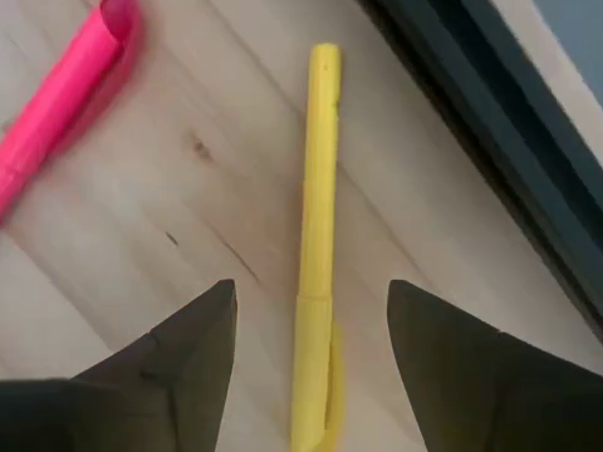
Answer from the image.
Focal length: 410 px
Is the target, the black frame rail @ <532, 150>, left or right of where the fingers are?

Right.

Does the hand's line of travel pass the pink marker @ <18, 163> at a distance of 0.05 meters or less? Return a boolean.

False

Please estimate how far the black frame rail @ <532, 150> lies ahead of the gripper tips along its pointing axis. (Unit: m)

0.019 meters.

What left/right and up/down correction puts the yellow marker @ <315, 226> dead ahead of the jaws, in m?

Right 0.002 meters and up 0.013 meters.

How far must the end effector move forward until its tips are level with the pink marker @ <18, 163>, in m?

0.024 meters.

Up or down from the gripper's aim in the wrist cam: how far to the black frame rail @ <532, 150>, in m?

Up 0.037 meters.

